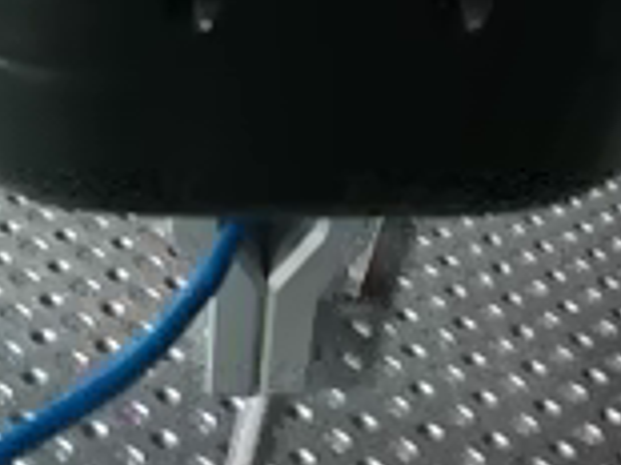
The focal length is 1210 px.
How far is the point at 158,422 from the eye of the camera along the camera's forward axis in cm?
34.5

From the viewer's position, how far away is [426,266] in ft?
1.479

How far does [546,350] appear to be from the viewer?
16.63 inches

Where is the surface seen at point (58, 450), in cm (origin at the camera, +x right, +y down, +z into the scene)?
(-7.0, 6.0, 32.9)

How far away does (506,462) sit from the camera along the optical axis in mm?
364

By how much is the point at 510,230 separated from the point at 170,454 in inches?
8.01

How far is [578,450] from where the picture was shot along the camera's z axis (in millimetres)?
377

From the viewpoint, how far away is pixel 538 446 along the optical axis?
375mm

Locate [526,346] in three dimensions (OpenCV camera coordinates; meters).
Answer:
(0.072, 0.039, 0.419)

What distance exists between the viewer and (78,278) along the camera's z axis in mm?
398

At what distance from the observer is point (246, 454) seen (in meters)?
0.221
